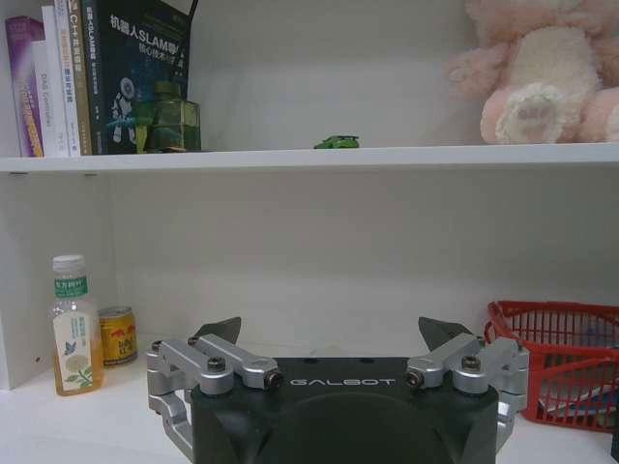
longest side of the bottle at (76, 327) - 20.6 cm.
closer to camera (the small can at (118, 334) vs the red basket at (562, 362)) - The red basket.
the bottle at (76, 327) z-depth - 54.6 cm.
